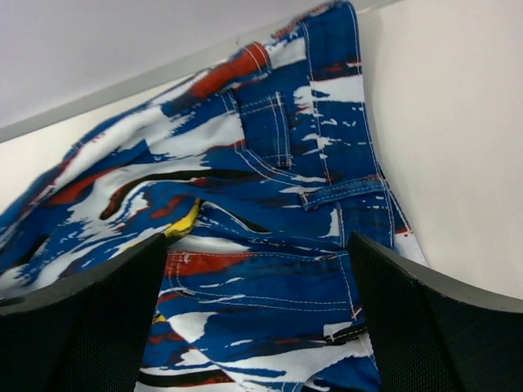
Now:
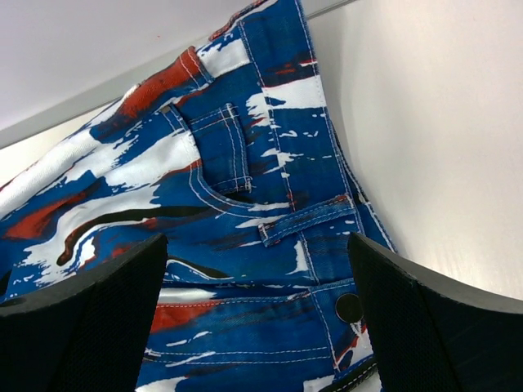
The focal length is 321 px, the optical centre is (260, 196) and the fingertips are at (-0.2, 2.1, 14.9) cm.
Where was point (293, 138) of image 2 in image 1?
[333, 126]
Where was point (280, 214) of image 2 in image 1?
[318, 186]
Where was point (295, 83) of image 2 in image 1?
[340, 80]
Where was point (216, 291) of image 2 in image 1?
[251, 246]
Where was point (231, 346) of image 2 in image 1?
[260, 292]
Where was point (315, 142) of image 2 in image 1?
[352, 130]
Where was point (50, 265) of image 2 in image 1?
[92, 220]
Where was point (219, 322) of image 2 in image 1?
[251, 270]
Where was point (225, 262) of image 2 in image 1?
[267, 219]
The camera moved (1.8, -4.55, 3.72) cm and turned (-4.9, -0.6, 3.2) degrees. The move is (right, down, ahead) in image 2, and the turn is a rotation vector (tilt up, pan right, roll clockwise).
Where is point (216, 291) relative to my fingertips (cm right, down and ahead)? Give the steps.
Match in image 1: (251, 246)
Lens distortion: small
With the camera's turn undone = (251, 246) rotated by (4.9, 0.6, -3.2) degrees = (256, 219)
Parallax in y = 219 - 291 = -72 px
Pixels from centre = 219 - 196 = 23 px
Depth = (focal length * move down - pixels from centre * move ahead) / parallax = (321 * (-4.55) - 23 * 3.72) / (-72) = (-1460.55 - 85.56) / (-72) = -1546.11 / (-72) = 21.5 cm
Right of the camera = (x - centre x) * depth / focal length = (216 - 260) * 21.5 / 321 = -2.9 cm
Down from the camera = (y - centre y) * depth / focal length = (291 - 196) * 21.5 / 321 = 6.4 cm
Offset = (right, down, depth) - fingertips = (-2.9, 6.4, 21.5) - (-0.2, 2.1, 14.9) = (-2.7, 4.3, 6.6) cm
Is that point where the fingertips would close? no
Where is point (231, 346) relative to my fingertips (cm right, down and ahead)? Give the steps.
Match in image 1: (260, 292)
Lens distortion: small
With the camera's turn undone = (260, 292) rotated by (4.9, 0.6, -3.2) degrees = (268, 263)
Parallax in y = 263 - 346 = -83 px
Pixels from centre = 263 - 196 = 67 px
Depth = (focal length * move down - pixels from centre * move ahead) / parallax = (321 * (-4.55) - 67 * 3.72) / (-83) = (-1460.55 - 249.24) / (-83) = -1709.79 / (-83) = 20.6 cm
Right of the camera = (x - centre x) * depth / focal length = (231 - 260) * 20.6 / 321 = -1.9 cm
Down from the camera = (y - centre y) * depth / focal length = (346 - 196) * 20.6 / 321 = 9.6 cm
Offset = (right, down, depth) - fingertips = (-1.9, 9.6, 20.6) - (-0.2, 2.1, 14.9) = (-1.7, 7.5, 5.7) cm
Is that point where the fingertips would close? no
